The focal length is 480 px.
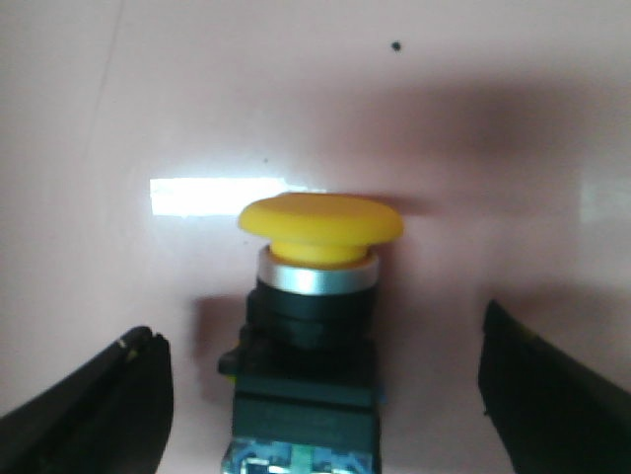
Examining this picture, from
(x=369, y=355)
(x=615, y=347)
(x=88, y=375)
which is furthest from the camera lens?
(x=615, y=347)

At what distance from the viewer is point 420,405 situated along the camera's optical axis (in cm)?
14.1

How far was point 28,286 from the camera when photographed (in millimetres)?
144

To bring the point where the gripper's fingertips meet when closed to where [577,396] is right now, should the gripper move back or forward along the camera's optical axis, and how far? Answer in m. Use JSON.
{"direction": "back", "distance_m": 0.037}

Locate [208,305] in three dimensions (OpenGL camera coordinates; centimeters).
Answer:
(-3.0, -2.3, -14.2)

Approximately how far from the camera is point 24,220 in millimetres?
142

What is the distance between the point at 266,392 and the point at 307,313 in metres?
0.021

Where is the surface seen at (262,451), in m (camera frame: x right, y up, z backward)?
(-0.011, -0.051, -0.111)

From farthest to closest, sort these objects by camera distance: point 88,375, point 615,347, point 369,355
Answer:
point 615,347 → point 369,355 → point 88,375

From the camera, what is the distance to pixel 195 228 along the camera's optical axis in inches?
5.50

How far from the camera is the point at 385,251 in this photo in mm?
137

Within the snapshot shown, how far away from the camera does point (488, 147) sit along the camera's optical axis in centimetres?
13.1

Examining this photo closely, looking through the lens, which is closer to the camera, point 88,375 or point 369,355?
point 88,375

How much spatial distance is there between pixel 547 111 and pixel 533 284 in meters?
0.047

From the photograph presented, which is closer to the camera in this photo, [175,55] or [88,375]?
[88,375]

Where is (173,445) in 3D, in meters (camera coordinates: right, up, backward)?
(-0.042, -0.066, -0.148)

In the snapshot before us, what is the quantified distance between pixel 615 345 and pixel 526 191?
1.94 inches

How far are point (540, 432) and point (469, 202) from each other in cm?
6.2

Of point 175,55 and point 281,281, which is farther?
point 175,55

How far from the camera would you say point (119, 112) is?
0.138 meters

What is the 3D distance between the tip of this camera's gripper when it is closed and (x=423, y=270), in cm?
4.0

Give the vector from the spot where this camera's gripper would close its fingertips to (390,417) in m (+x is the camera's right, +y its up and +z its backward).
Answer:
(0.020, -0.024, -0.026)

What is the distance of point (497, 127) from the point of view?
0.130 m

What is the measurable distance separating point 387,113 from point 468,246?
43 mm

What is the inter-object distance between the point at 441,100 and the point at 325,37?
0.116ft

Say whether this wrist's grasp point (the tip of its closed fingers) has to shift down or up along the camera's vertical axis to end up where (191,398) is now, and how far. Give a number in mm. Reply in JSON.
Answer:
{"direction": "down", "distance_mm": 19}

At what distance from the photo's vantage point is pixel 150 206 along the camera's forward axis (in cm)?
14.0
